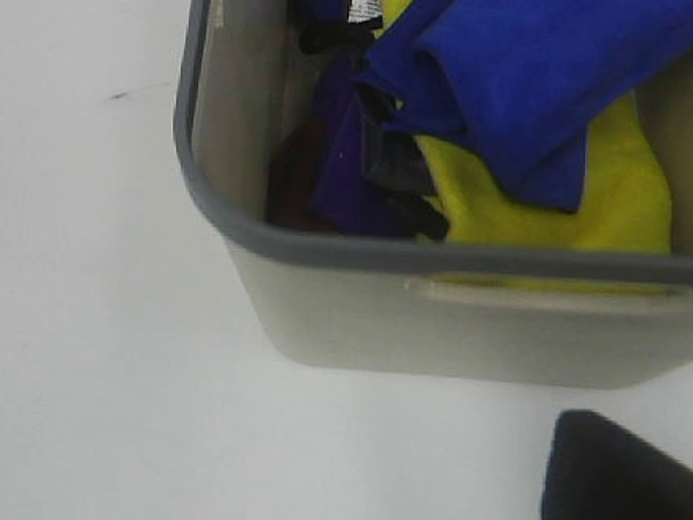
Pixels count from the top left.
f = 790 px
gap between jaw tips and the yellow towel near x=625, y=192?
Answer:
Around 13.1 inches to the yellow towel near x=625, y=192.
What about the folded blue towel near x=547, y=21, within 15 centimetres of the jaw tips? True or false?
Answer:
False.
